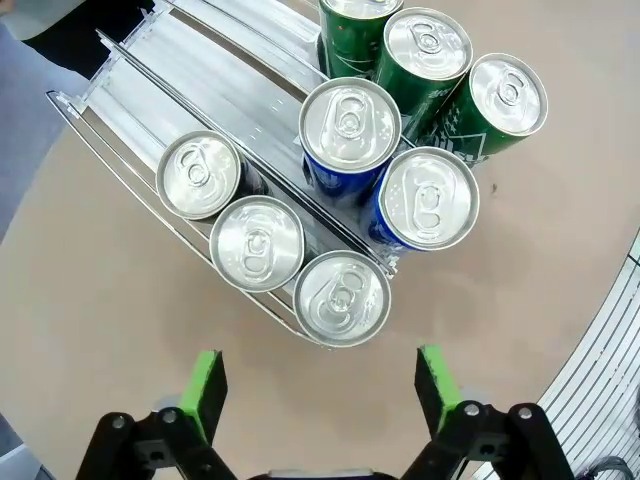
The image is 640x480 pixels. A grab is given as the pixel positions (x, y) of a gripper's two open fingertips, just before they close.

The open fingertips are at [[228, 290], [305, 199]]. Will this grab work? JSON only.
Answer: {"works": true}

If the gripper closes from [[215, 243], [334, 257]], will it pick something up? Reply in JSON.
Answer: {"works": false, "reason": "finger_hits_object"}

